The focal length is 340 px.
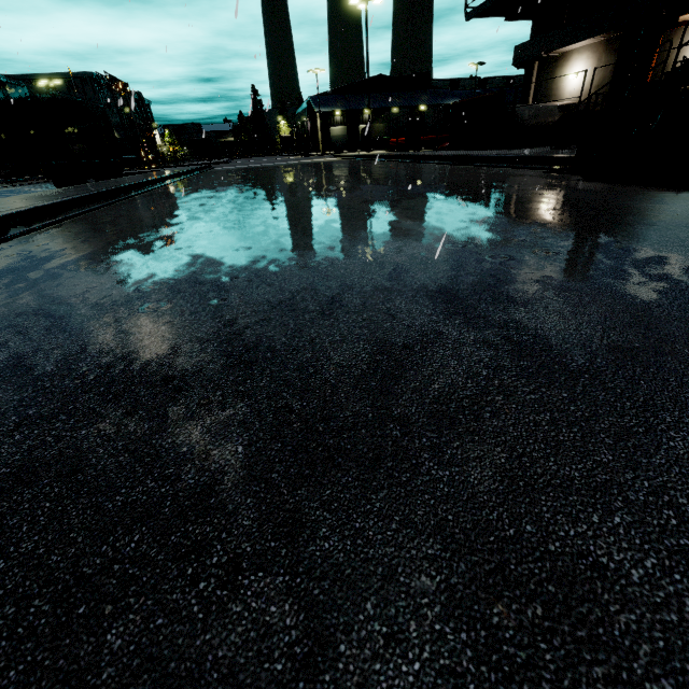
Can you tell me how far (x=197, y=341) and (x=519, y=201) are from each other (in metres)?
4.88

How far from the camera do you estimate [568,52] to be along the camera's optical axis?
20.0 meters

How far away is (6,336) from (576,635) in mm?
2890

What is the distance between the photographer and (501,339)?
1632mm

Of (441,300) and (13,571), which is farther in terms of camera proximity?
(441,300)

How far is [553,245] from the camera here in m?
2.89

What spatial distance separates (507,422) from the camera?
1160mm

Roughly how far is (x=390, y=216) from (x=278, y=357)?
3.52 m

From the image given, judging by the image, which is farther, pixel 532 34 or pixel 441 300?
pixel 532 34

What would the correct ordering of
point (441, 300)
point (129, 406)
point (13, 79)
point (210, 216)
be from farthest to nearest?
point (13, 79), point (210, 216), point (441, 300), point (129, 406)

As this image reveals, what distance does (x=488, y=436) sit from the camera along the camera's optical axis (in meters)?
1.11

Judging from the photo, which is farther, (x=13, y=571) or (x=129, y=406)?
(x=129, y=406)

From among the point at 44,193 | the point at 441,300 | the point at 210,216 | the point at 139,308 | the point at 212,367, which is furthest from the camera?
the point at 44,193

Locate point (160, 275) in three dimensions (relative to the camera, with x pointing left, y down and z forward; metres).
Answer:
(1.57, -0.59, 2.95)

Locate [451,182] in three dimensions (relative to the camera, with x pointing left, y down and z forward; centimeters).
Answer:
(-236, -357, 759)

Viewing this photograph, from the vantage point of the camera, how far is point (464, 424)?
1.17 meters

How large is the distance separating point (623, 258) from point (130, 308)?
3.49 meters

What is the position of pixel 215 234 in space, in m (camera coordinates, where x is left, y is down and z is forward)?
(1.62, -1.39, 4.34)

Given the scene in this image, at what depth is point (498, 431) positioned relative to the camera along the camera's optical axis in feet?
3.70

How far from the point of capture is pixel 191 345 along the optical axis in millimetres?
1800

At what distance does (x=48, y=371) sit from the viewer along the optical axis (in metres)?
1.66

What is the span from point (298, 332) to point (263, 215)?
413 cm

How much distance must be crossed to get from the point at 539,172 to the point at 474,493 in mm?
9418
